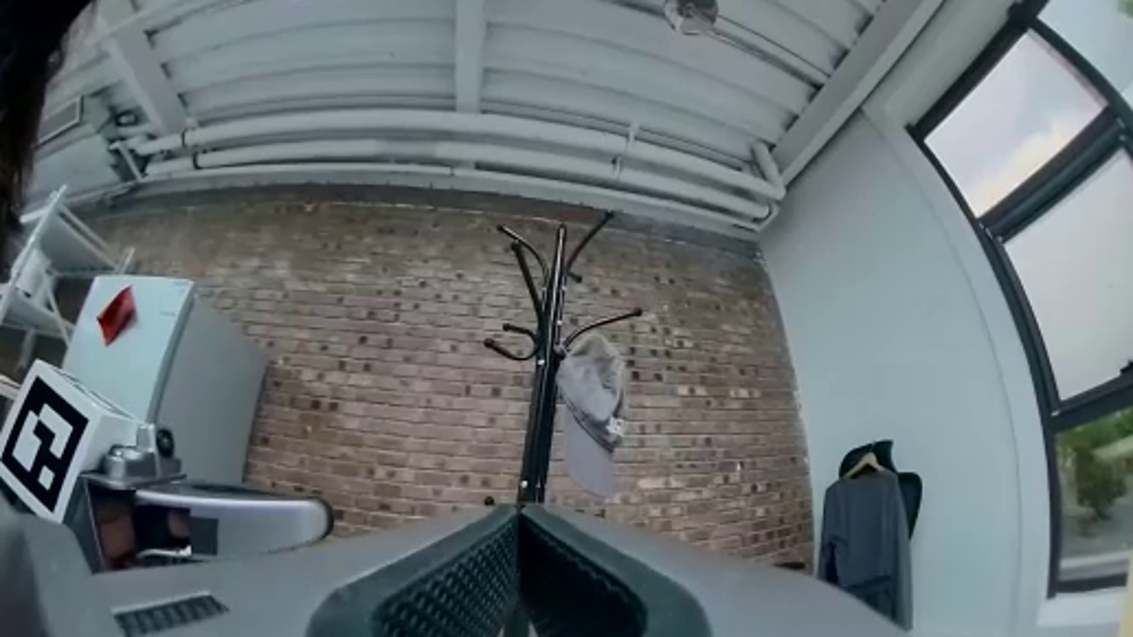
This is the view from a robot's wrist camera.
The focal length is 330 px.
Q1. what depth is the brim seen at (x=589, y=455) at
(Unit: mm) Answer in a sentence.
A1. The distance between the lens and the brim seen at (x=589, y=455) is 495 mm.

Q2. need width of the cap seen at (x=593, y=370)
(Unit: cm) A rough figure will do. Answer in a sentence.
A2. The cap seen at (x=593, y=370) has a width of 9 cm.

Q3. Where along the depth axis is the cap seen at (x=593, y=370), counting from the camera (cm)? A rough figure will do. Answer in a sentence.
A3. The distance from the camera to the cap seen at (x=593, y=370) is 56 cm.

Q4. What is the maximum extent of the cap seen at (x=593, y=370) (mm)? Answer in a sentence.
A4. The object referred to as the cap seen at (x=593, y=370) is roughly 266 mm long.

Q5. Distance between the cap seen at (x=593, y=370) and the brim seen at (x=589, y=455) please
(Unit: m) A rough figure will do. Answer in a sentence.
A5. Going straight from the cap seen at (x=593, y=370) to the brim seen at (x=589, y=455) covers 0.14 m.

